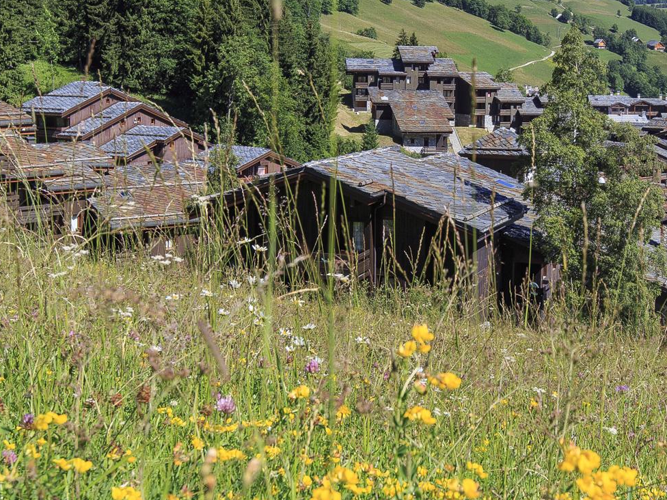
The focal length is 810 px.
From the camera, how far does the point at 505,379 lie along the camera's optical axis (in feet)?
11.2

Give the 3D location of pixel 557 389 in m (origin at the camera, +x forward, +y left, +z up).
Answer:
(2.74, -0.77, -0.48)

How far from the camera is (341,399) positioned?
211 centimetres

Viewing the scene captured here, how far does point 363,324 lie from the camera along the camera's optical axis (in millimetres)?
4393

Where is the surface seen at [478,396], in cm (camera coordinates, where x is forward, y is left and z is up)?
(311, -56, -56)

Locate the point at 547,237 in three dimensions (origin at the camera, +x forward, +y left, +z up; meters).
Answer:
(16.63, -4.51, 0.26)

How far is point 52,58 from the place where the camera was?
59475mm

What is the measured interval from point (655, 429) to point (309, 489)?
1.62 m

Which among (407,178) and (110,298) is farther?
(407,178)

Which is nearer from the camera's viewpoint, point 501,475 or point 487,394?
point 501,475

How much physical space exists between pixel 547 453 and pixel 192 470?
3.39ft

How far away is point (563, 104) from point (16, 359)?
18018 millimetres

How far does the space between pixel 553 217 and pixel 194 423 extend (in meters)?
14.9

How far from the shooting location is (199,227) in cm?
426

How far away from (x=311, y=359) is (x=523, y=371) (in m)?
1.10

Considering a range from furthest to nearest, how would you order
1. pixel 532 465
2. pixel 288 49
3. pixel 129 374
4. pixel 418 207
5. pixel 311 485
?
pixel 288 49
pixel 418 207
pixel 129 374
pixel 532 465
pixel 311 485

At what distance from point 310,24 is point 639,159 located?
4643 cm

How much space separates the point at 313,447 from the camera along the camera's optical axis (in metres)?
2.46

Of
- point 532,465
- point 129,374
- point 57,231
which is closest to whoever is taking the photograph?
point 532,465

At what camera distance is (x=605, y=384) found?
10.6 feet

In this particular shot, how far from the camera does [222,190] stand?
3.87 m

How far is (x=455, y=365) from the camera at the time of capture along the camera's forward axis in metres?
3.42

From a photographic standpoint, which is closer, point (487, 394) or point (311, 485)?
point (311, 485)
